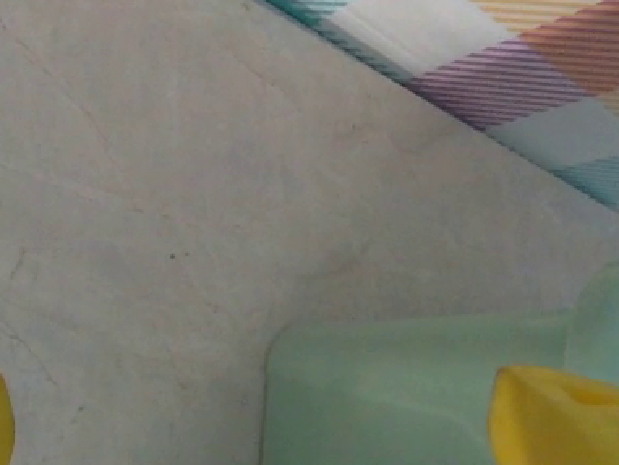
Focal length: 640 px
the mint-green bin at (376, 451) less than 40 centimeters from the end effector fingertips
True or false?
true
